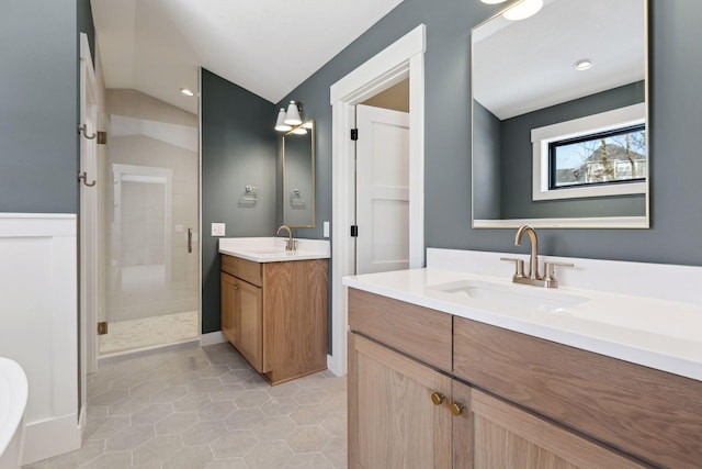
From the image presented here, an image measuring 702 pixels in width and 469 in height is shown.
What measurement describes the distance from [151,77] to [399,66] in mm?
2480

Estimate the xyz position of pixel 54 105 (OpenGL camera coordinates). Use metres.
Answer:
(-1.40, 0.61, -1.58)

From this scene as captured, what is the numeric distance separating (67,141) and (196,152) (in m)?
1.56

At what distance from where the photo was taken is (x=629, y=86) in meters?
1.02

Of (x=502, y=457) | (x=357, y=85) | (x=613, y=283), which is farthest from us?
(x=357, y=85)

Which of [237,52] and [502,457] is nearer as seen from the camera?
[502,457]

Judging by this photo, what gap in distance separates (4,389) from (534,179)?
1.61 m

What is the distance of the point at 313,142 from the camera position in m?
2.75

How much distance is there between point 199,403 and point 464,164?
2023mm

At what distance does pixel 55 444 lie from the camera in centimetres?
155

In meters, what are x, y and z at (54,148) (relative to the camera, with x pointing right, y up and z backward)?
(-1.40, 0.40, -1.58)

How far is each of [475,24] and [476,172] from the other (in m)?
0.64

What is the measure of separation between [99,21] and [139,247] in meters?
1.87

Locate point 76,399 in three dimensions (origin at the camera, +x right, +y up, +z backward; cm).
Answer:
(-132, -79, -161)

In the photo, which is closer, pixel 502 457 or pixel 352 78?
pixel 502 457

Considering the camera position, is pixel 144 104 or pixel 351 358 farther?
pixel 144 104

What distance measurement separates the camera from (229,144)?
3.15m

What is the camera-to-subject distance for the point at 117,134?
9.96ft

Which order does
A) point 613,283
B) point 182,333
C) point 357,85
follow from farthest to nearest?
point 182,333, point 357,85, point 613,283

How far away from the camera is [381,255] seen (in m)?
2.57

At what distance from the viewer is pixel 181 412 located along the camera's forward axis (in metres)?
1.92

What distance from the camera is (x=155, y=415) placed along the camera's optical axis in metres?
1.89

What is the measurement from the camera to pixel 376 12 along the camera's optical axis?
1978 millimetres
